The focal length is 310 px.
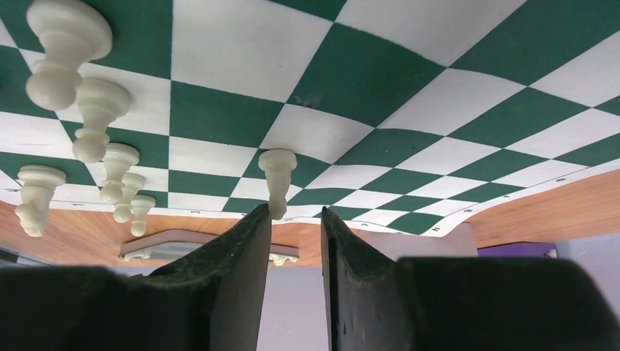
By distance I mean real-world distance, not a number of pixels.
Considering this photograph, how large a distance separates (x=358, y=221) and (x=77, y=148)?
228 millimetres

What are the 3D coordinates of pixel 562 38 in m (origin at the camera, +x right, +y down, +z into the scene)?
(0.070, -0.037, 0.085)

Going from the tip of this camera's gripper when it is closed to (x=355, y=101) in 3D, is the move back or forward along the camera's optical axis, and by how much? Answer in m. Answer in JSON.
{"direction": "back", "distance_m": 0.040}

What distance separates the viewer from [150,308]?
46 mm

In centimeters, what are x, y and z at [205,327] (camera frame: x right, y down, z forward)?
(-2.0, 3.0, 6.0)

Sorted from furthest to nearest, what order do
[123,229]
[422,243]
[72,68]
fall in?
1. [422,243]
2. [123,229]
3. [72,68]

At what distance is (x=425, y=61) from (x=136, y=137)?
0.364ft

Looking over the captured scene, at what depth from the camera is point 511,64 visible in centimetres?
9.4

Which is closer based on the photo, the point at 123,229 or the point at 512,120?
the point at 512,120

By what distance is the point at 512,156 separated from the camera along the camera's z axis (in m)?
0.160

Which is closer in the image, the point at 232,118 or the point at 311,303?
the point at 232,118

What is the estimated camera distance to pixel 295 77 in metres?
0.097

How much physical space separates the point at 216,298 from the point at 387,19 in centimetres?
7.6

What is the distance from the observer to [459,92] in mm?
106

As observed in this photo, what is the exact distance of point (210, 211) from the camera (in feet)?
0.768

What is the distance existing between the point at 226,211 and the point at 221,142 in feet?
0.371

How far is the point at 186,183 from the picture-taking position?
7.04 inches

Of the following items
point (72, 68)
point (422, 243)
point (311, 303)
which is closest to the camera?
point (72, 68)

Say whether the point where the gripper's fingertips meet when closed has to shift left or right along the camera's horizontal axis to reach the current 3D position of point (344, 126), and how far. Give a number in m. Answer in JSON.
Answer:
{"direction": "right", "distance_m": 0.021}

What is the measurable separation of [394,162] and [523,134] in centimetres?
5.7

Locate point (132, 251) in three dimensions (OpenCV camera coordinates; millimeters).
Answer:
(-183, 82, 327)

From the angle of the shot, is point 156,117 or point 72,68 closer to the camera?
point 72,68

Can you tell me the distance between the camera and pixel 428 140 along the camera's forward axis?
0.139m

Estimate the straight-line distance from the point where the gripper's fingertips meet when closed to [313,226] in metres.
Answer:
0.157

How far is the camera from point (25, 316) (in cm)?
3.1

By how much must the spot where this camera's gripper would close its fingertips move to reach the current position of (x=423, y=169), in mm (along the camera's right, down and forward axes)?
(70, -20, 23)

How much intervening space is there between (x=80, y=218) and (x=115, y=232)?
5.7cm
